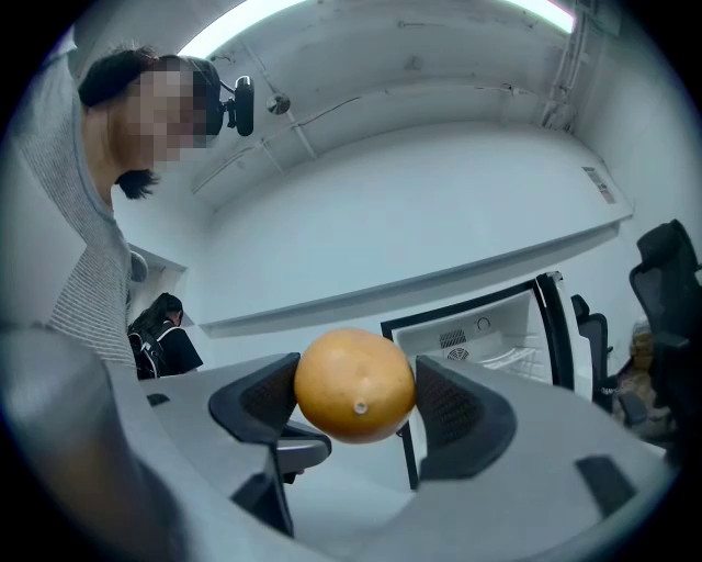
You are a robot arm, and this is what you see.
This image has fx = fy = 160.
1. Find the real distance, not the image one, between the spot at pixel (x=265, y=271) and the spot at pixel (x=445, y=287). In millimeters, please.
About 1437 mm.
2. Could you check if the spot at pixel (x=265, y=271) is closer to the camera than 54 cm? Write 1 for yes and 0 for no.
0
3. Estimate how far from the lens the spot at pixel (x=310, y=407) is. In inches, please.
About 2.6 in.
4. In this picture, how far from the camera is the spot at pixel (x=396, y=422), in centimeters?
About 6.5 cm.
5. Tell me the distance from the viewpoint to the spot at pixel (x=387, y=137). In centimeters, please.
About 150.7 cm.
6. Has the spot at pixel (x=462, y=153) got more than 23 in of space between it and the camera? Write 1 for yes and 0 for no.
1
